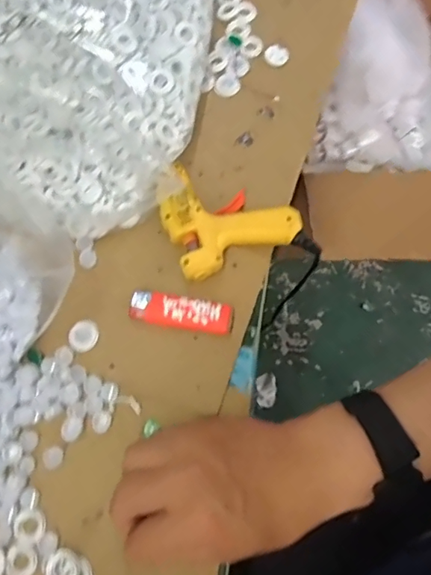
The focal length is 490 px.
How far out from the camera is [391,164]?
2.729 feet

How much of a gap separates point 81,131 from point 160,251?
0.131m

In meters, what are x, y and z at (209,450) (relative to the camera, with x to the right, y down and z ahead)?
(-0.004, 0.107, 0.327)

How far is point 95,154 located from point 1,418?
22.8cm

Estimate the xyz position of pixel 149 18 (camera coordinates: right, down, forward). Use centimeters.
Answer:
(-5.9, -24.0, 42.8)

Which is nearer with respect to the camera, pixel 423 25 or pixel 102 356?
pixel 102 356

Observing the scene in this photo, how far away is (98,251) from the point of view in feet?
1.360

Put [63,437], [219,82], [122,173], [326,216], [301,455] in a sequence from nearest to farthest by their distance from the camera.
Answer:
1. [301,455]
2. [63,437]
3. [122,173]
4. [219,82]
5. [326,216]

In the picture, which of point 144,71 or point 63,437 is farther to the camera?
point 144,71

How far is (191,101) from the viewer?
42.7cm

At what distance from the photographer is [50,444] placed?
0.377 meters

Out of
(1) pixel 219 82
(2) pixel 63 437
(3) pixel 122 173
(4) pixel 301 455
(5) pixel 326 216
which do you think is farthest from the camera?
(5) pixel 326 216

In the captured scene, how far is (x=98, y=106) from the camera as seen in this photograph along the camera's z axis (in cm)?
42.9

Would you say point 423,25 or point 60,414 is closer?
point 60,414

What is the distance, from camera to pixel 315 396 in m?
1.104

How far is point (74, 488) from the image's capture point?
36.7 centimetres

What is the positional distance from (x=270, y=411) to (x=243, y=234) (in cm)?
76.1

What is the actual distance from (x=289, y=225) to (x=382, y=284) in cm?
83.3

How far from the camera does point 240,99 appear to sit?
1.526 ft

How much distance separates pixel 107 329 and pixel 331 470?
0.196m

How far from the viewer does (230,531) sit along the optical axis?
30.5 centimetres

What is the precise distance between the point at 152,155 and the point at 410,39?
596 mm

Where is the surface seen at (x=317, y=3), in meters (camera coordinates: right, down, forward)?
(0.104, -0.290, 0.496)
